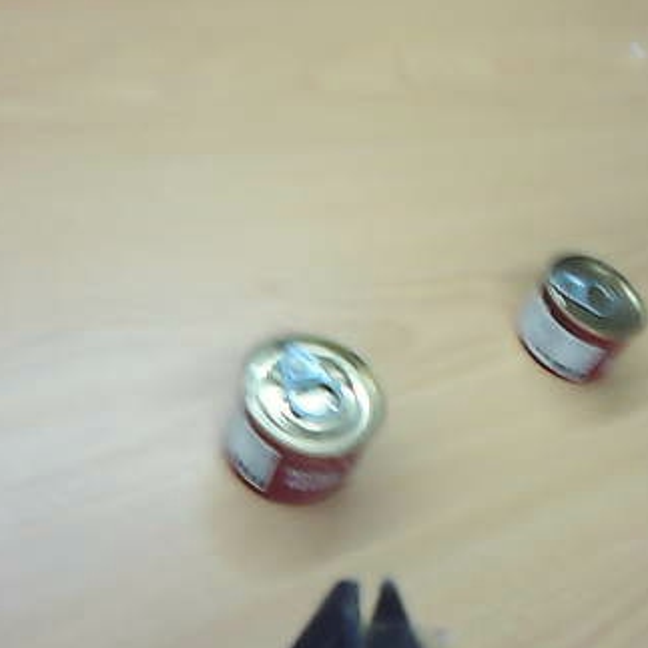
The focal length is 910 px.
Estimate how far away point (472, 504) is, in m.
0.383
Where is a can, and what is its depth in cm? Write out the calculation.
Position in the image: (309, 412)
Endpoints: (283, 500), (327, 341)
Span in pixels = √((327 − 283)² + (500 − 341)²) = 165 px
Actual span ≈ 6.1 cm
Distance = focal length × actual span ÷ span in pixels = 910 × 6.1 ÷ 165 = 33.6 cm
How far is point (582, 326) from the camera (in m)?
0.431
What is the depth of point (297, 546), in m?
0.340
